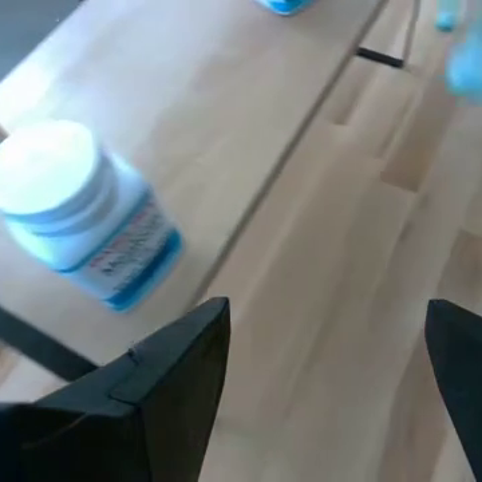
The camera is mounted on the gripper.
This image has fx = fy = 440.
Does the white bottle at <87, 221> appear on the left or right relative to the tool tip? Pretty sure it's left.
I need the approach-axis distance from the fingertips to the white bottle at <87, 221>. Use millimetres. Around 46 mm to go.
